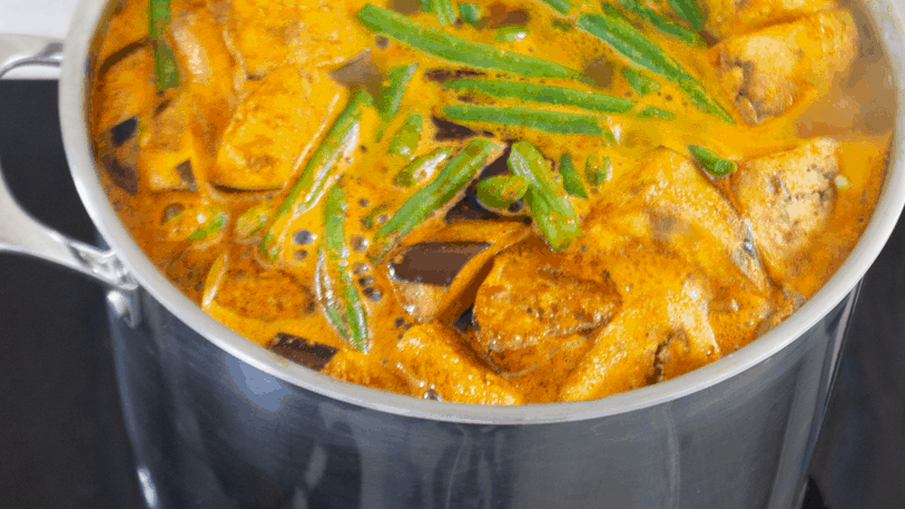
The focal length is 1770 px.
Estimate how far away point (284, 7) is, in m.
0.532
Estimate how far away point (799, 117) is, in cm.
53.8
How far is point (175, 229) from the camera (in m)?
0.500
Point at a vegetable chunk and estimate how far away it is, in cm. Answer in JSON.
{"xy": [276, 128], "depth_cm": 50.9}
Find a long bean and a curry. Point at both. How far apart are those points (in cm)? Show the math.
Long bean: pixel (458, 47), depth ≈ 53.4 cm
Curry: pixel (485, 120), depth ≈ 52.3 cm
Offset in the image plane ≈ 2.4 cm
Depth offset = 53.4 - 52.3 = 1.1 cm
Total distance = sqrt(offset in the image plane^2 + depth offset^2) = sqrt(2.4^2 + 1.1^2) = 2.6 cm
